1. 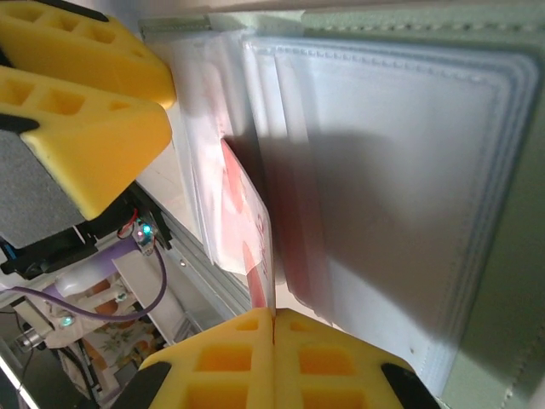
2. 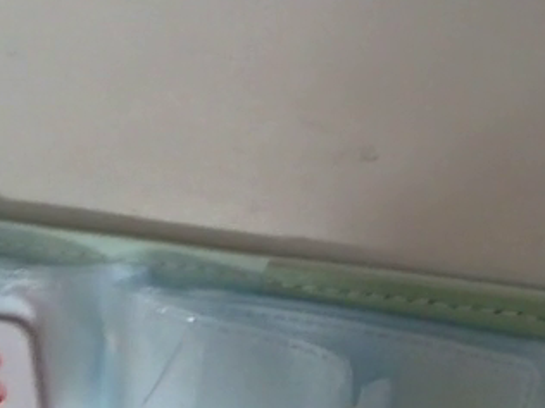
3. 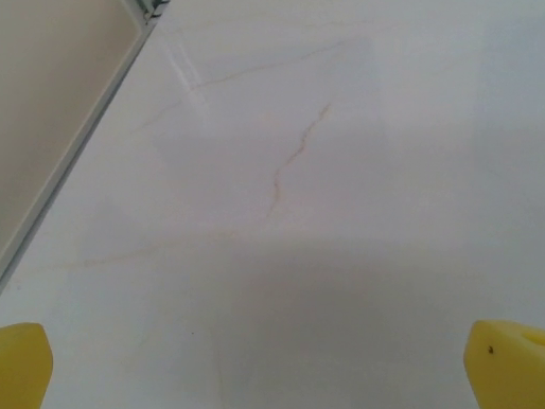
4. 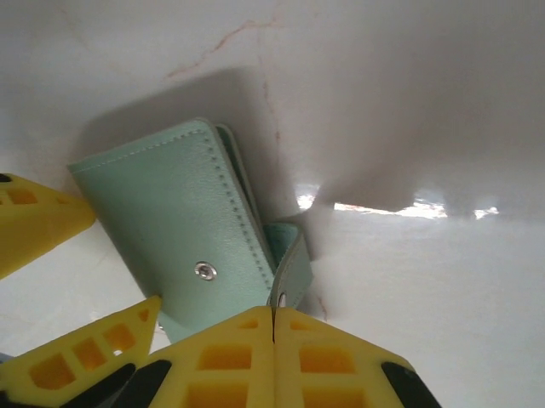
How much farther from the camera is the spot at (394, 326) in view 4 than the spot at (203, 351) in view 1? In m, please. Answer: 0.067
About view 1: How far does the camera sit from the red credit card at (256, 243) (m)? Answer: 0.103
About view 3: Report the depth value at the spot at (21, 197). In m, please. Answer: 0.364
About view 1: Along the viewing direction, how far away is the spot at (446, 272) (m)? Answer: 0.073
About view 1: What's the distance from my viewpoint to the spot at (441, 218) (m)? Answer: 0.067
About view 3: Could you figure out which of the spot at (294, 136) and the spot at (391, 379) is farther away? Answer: spot at (294, 136)
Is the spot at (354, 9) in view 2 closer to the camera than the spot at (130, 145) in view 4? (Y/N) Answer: Y.
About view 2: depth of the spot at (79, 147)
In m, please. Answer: 0.102
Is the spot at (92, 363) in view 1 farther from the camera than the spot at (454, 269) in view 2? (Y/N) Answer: Y.
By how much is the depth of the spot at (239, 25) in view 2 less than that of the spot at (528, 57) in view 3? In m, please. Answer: 0.174
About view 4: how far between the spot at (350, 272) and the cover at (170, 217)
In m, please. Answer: 0.072
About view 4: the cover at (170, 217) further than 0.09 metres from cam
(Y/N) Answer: Y.
